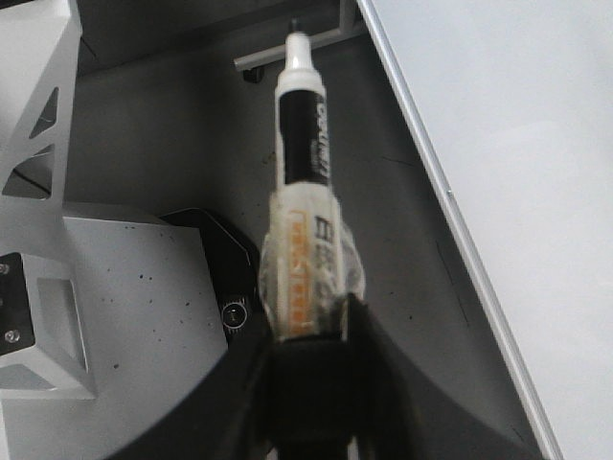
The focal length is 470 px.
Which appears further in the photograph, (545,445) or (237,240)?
(237,240)

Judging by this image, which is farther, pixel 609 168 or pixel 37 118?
pixel 37 118

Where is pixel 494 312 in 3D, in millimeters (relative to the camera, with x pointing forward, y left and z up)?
(403, -162, -79)

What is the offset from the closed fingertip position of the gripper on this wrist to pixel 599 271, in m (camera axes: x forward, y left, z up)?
(0.210, -0.200, -0.004)

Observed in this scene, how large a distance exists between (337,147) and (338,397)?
3.561ft

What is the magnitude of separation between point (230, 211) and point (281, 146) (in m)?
1.01

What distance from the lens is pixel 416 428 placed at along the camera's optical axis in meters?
0.07

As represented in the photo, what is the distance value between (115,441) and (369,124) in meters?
0.88

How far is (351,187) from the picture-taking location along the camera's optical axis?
44.25 inches

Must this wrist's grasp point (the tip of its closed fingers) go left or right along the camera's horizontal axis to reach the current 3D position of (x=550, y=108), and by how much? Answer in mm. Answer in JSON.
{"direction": "right", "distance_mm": 174}

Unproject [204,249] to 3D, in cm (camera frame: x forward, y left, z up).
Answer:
(94.6, 19.9, -6.1)

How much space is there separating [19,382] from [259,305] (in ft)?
1.91

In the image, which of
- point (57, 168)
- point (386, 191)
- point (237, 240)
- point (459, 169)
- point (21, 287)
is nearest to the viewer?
point (21, 287)

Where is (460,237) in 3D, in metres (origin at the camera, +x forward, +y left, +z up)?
(0.421, -0.139, -0.016)

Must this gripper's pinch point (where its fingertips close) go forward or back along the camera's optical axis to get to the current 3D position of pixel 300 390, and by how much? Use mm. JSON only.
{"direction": "back", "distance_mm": 27}

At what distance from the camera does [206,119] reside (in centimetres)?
117.5

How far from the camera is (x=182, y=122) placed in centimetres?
117.3

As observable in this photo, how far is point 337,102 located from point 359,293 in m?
1.09

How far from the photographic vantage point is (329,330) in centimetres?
10.7

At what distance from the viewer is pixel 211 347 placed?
791 mm

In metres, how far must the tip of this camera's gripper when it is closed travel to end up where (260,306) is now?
0.88

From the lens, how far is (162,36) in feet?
3.81

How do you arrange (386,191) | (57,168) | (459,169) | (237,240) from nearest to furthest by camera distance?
(459,169) < (57,168) < (237,240) < (386,191)

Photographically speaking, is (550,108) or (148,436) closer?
(148,436)

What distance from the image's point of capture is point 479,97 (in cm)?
39.0

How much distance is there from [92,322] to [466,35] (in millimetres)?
495

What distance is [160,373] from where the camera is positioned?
640 mm
